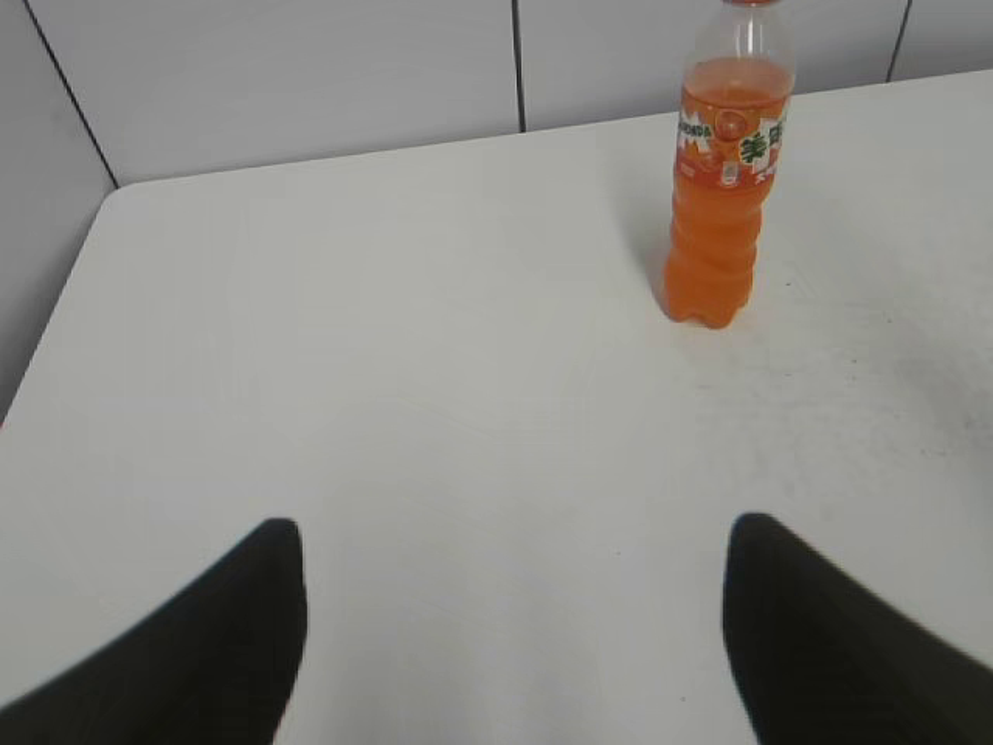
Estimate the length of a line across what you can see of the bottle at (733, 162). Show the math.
Physical size: about 5.8 cm
Endpoints: (675, 151), (776, 170)
Size in pixels = sqrt((776 - 675)^2 + (170 - 151)^2) = 103 px
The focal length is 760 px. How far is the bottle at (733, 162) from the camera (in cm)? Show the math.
Distance from the camera = focal length * physical size / size in pixels = 760 * 5.8 / 103 = 42.8 cm
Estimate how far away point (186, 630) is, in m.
0.083
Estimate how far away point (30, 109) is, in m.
0.618
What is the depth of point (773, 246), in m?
0.566
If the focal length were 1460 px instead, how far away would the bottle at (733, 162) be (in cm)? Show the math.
Distance from the camera = focal length * physical size / size in pixels = 1460 * 5.8 / 103 = 82.2 cm
